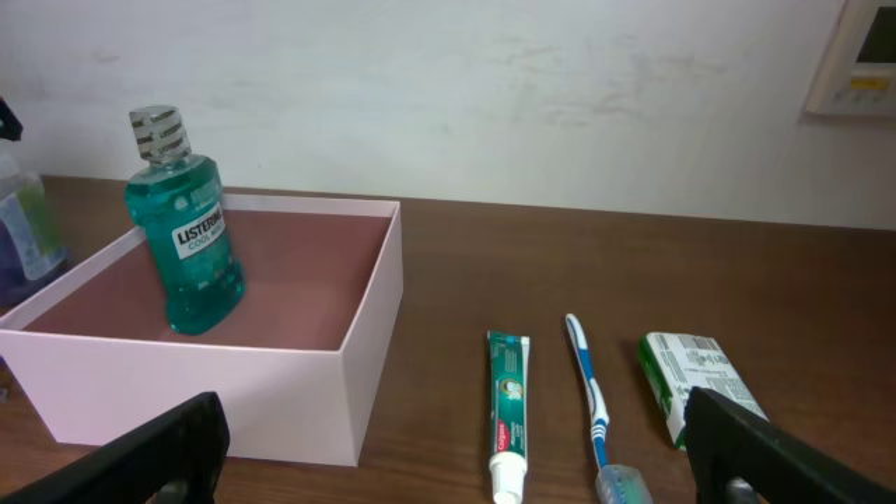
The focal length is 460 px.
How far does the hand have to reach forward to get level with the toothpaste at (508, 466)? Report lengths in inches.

4.3 inches.

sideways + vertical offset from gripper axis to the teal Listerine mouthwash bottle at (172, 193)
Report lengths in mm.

Shift 193 millimetres left and 25 millimetres down.

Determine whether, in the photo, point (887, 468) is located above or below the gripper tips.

Point (887, 468) appears below the gripper tips in the photo.

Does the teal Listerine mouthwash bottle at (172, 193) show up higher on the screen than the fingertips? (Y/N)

Y.

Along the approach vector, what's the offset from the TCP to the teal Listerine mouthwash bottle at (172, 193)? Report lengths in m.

Close to 0.234 metres.

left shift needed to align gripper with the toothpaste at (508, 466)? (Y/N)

N

